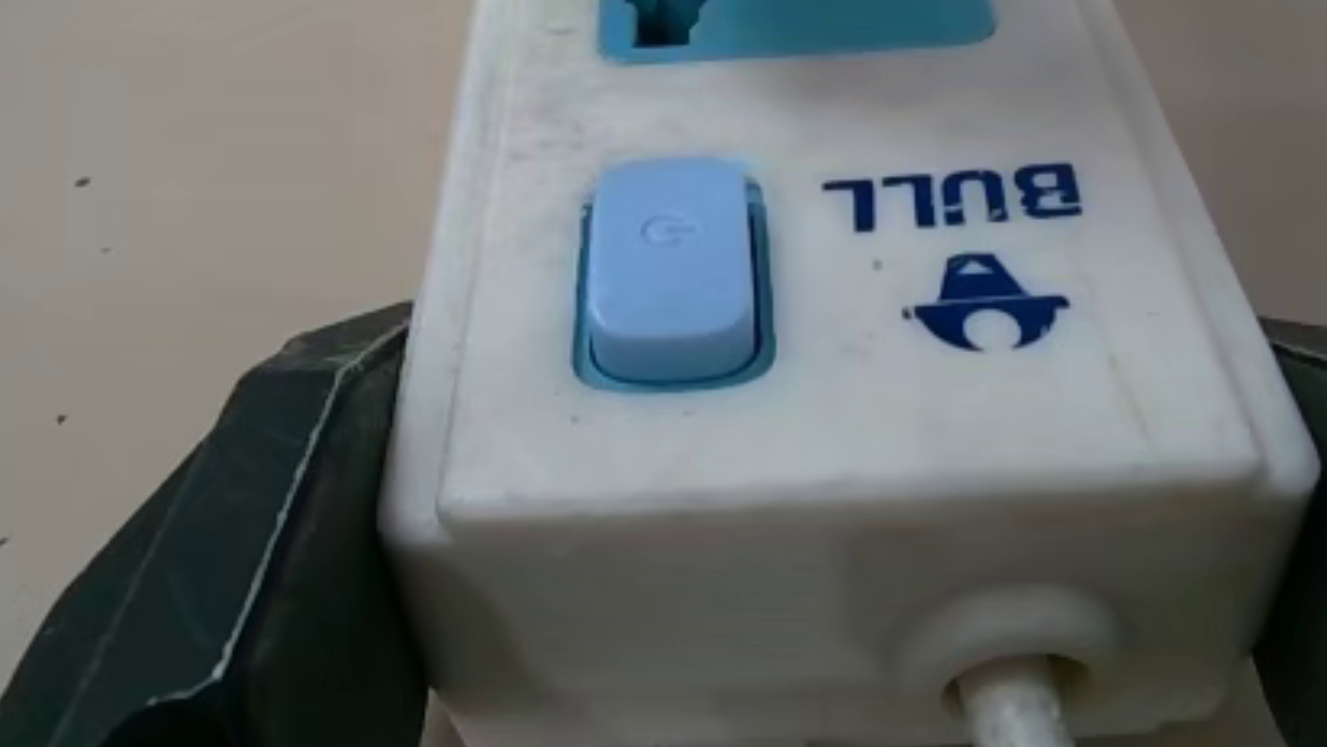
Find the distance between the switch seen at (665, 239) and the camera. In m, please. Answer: ~0.084 meters
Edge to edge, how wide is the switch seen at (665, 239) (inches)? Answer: ~0.4 inches
